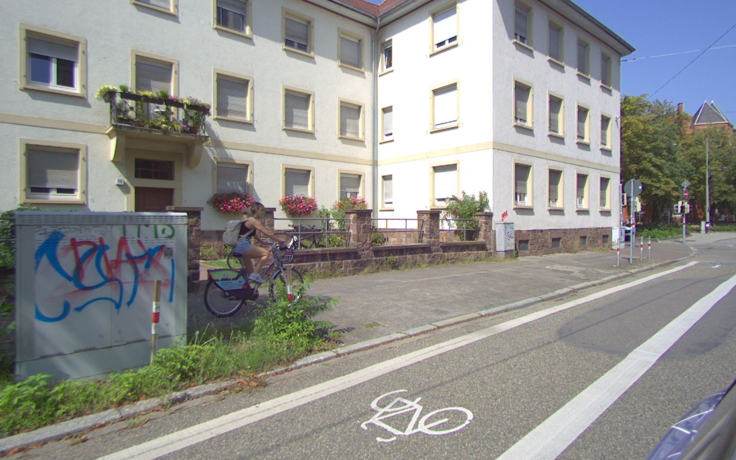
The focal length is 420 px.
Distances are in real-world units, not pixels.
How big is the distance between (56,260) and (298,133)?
533 inches

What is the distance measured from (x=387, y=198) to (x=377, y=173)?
3.97ft

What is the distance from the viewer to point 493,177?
15.0 m

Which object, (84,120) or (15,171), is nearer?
(15,171)

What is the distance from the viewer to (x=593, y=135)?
20.3 meters

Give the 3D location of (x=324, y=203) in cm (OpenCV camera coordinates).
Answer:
(-182, -107, 1744)

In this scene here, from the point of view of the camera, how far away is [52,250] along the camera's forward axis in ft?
11.7

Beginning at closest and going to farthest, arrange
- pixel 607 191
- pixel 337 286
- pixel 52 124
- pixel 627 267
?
pixel 337 286 → pixel 52 124 → pixel 627 267 → pixel 607 191

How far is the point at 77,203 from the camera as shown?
1163 centimetres

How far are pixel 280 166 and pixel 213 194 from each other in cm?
289

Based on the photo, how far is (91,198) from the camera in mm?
11898

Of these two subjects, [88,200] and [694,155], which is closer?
[88,200]

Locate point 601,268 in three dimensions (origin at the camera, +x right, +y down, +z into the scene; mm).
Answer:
(7022, 1100, 13068)

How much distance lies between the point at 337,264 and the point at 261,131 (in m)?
7.44

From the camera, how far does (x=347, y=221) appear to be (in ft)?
36.1

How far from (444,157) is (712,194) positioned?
4584cm

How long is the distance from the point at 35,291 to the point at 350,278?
7110 mm

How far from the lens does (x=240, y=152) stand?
48.9 feet

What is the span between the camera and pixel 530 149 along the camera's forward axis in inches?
652

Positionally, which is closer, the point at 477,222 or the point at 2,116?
the point at 2,116

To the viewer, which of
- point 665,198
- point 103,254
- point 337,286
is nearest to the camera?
point 103,254

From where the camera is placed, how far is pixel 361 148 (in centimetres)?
1869

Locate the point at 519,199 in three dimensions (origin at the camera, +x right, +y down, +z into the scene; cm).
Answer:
(580, -114, 1647)
